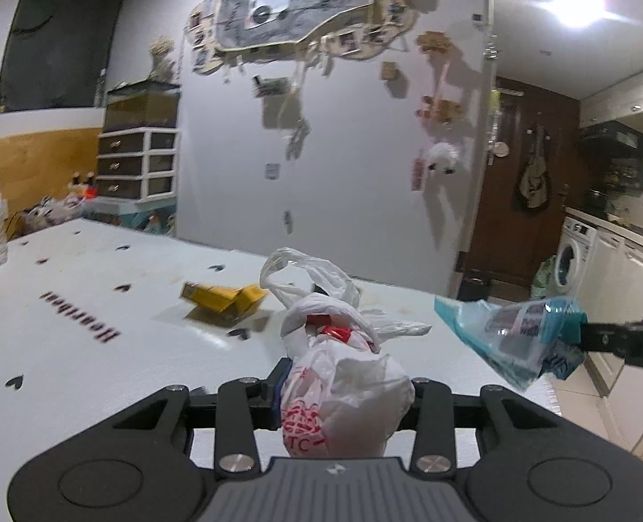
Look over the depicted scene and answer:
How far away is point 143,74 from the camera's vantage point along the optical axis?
4.089 ft

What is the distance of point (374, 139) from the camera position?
99.7cm

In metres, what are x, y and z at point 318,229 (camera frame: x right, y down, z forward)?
(-0.012, -0.110, 1.148)

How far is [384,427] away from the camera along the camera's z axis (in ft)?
0.300

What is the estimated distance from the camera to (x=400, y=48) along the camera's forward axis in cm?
87.8

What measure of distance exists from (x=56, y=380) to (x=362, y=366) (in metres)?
0.329

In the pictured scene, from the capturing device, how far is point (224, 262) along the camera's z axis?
0.600 m

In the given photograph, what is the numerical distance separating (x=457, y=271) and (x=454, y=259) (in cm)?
5.3

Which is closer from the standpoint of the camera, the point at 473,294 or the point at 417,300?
the point at 417,300

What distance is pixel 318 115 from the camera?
1.040 m

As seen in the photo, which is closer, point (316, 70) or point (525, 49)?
point (316, 70)

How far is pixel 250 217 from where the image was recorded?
48.70 inches

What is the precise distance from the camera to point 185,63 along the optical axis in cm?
115.9

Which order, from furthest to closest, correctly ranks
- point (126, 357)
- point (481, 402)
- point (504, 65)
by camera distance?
point (504, 65) > point (126, 357) > point (481, 402)

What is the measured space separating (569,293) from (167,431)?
2723mm

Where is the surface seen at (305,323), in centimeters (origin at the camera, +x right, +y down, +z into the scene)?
(-0.8, 3.1, 16.4)

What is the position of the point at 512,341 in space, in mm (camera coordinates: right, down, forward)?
(105, 43, 159)

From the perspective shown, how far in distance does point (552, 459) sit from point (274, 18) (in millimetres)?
1329

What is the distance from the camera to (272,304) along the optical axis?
17.97 inches

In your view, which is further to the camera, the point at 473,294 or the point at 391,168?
the point at 473,294

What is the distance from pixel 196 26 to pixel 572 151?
3.084 meters

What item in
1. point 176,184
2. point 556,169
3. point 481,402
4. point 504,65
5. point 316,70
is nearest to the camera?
point 481,402

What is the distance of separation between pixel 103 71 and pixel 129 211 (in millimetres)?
971
